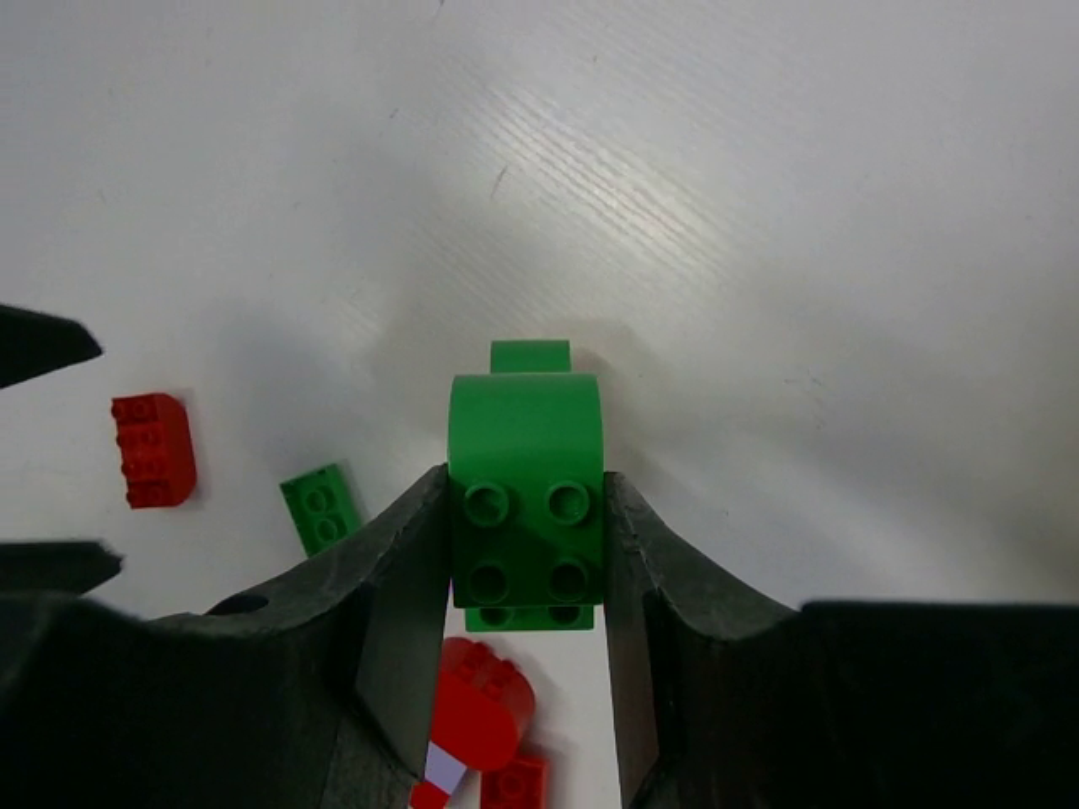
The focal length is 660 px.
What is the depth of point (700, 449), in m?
0.301
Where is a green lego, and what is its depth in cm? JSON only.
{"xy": [321, 504], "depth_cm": 34.7}
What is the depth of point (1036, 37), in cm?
24.9
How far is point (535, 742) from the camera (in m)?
0.341
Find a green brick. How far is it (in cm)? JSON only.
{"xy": [481, 619], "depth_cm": 15.1}
